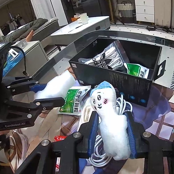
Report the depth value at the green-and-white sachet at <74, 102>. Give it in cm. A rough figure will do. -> 22 cm
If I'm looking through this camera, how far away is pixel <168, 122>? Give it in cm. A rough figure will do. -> 14 cm
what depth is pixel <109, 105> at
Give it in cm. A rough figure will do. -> 11 cm
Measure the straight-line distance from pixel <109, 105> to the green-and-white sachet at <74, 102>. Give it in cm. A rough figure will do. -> 13 cm
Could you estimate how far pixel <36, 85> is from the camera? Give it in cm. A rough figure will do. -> 19 cm
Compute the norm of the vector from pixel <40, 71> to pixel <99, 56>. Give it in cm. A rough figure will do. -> 29 cm
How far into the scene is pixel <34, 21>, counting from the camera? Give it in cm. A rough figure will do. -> 155 cm
